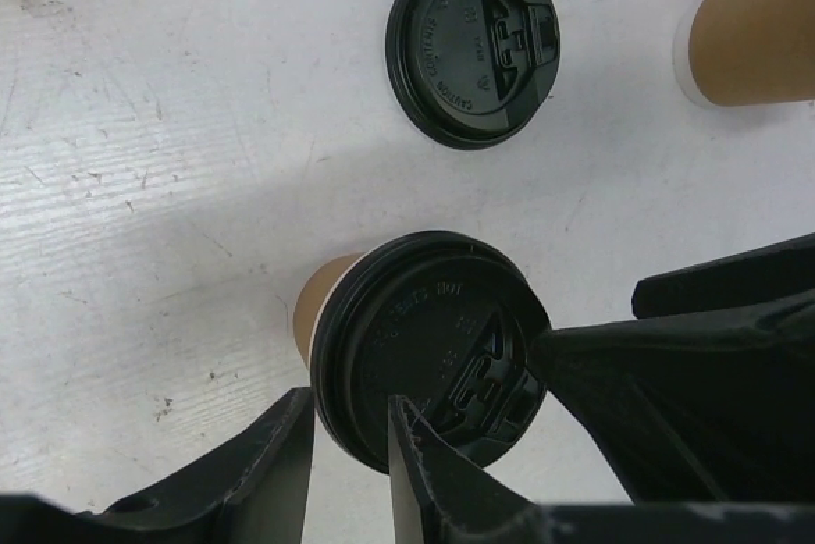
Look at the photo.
tool tip to the cup at [741, 52], distance please
Answer: 0.288 metres.
Approach-axis distance from fingertips to the black lid at [473, 63], please.
Answer: 0.186 metres.
sideways move needed to align with the black lid at [473, 63]?
Answer: Right: 0.053 metres.
